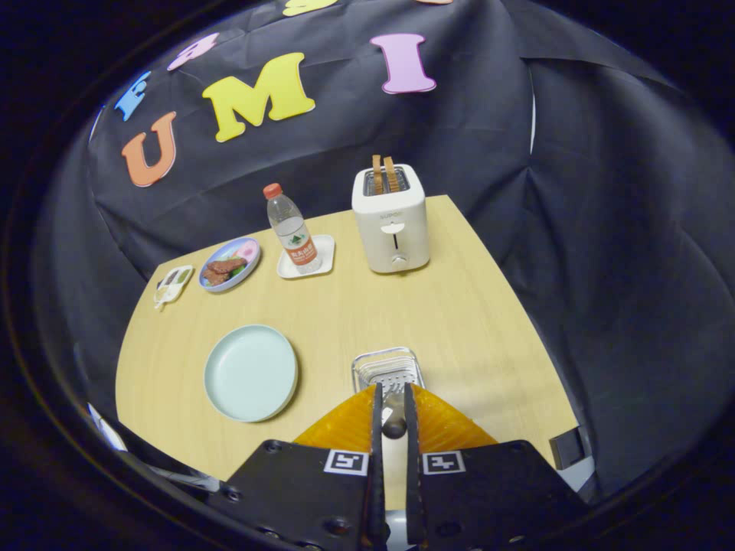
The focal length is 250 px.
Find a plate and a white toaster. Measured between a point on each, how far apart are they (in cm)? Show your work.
Plate: at (250, 366), depth ≈ 35.2 cm
White toaster: at (390, 211), depth ≈ 36.9 cm
Gap in the image plane ≈ 38.5 cm
Depth gap = 36.9 − 35.2 = 1.7 cm
Straight-line distance = √(gap in the image plane² + depth gap²) = √(38.5² + 1.7²) = 38.5 cm
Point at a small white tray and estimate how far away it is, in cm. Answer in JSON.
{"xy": [288, 272], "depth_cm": 51.7}
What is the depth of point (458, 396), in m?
0.298
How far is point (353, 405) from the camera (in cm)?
11.3
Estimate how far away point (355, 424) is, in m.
0.093
